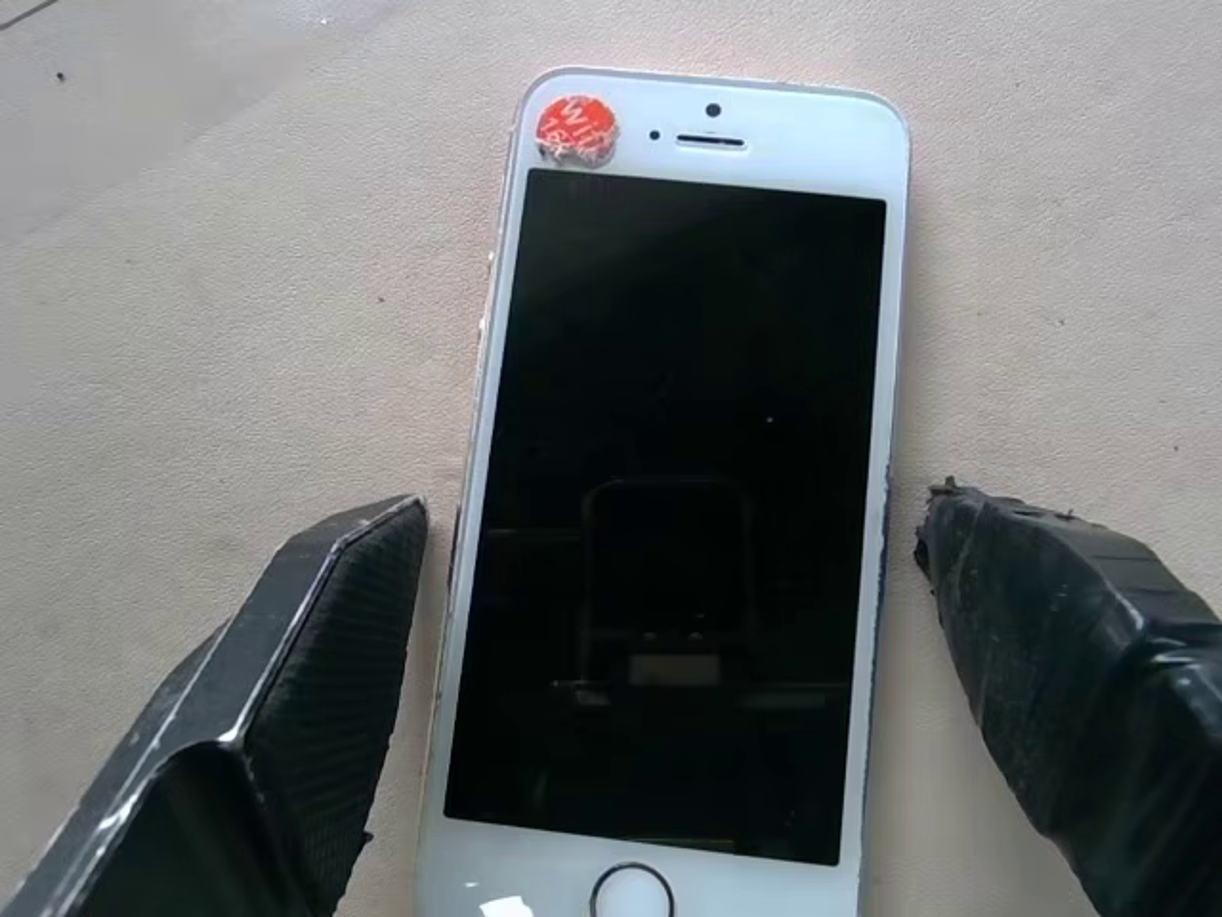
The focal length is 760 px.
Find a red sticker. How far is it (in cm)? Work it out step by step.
Pixel: (577, 128)
Edges: (538, 124), (617, 135)
Apparent size = sqrt((617 - 538)**2 + (135 - 124)**2) = 80 px
Real size ~ 1.1 cm
Depth = focal length * real size / apparent size = 760 * 1.1 / 80 = 10.5 cm
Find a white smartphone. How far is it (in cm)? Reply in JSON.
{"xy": [682, 501], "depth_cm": 9.6}
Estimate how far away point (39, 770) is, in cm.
10.6
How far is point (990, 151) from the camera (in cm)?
10.8
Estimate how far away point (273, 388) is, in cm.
11.0
